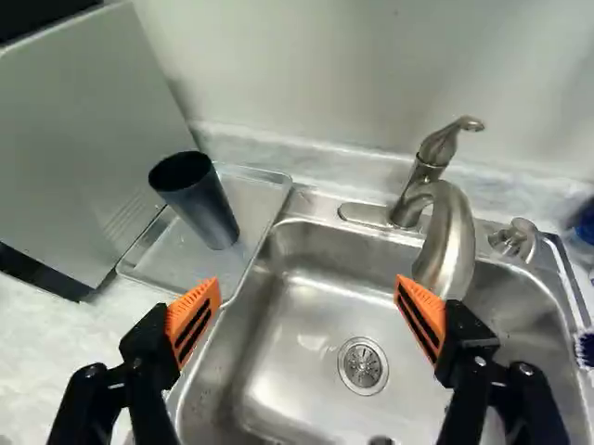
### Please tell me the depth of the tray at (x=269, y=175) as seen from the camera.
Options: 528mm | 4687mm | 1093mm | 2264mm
528mm

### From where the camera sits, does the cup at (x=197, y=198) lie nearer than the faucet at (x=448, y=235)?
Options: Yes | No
No

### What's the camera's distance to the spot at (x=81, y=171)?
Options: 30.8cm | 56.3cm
30.8cm

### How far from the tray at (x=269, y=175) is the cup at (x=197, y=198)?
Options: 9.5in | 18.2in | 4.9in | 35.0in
9.5in

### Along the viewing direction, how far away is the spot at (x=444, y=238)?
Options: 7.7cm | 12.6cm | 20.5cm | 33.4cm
20.5cm

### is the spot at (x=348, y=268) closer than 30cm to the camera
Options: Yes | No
No

